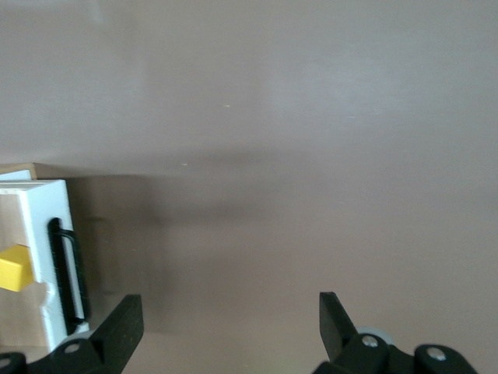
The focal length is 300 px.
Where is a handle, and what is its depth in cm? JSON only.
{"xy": [57, 233], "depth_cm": 46.5}
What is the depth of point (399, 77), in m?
0.489
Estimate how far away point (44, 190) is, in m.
0.473
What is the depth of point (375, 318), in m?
0.587
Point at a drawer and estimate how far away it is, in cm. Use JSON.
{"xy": [40, 216], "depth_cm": 45.9}
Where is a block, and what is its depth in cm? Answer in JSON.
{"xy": [16, 273], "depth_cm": 48.5}
